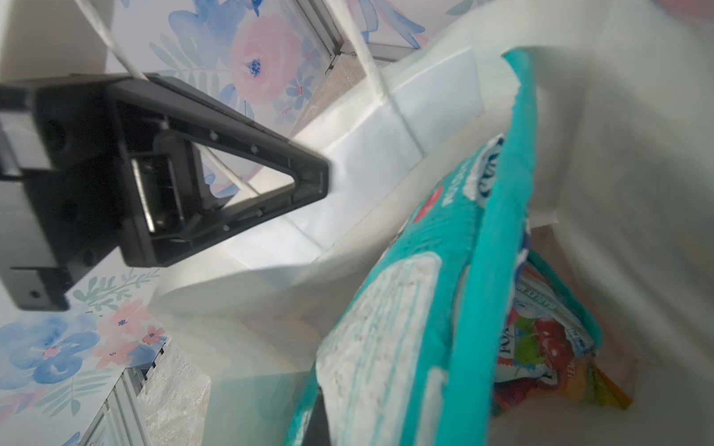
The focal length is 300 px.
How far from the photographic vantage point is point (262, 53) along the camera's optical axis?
521mm

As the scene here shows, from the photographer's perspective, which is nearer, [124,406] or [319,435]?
[319,435]

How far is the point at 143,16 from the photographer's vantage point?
0.39 meters

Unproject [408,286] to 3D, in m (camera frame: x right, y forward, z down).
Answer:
(0.012, 0.069, 0.014)

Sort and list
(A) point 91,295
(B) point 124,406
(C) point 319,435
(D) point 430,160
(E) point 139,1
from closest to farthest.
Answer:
(C) point 319,435 < (D) point 430,160 < (E) point 139,1 < (A) point 91,295 < (B) point 124,406

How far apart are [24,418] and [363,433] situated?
2.426ft

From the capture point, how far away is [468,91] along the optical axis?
115mm

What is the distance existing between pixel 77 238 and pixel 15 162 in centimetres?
2.6

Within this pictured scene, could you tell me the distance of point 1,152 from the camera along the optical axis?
0.07 meters

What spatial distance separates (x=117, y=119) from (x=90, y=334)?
58.1 centimetres

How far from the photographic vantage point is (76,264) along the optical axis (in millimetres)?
93

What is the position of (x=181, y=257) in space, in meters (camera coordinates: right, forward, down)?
(-0.073, 0.119, 0.014)

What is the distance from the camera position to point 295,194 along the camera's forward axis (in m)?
0.13

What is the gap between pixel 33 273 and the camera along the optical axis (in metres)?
0.08

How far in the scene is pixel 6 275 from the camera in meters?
0.08

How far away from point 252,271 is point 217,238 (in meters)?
0.04

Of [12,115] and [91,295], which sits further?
[91,295]

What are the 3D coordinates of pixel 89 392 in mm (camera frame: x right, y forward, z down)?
(-508, 514, 303)

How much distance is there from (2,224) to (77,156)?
2.6cm

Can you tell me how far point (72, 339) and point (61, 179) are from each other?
22.48 inches

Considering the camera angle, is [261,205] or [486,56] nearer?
[486,56]

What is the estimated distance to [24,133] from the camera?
72mm

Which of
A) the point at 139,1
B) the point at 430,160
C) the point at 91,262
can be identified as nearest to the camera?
the point at 91,262
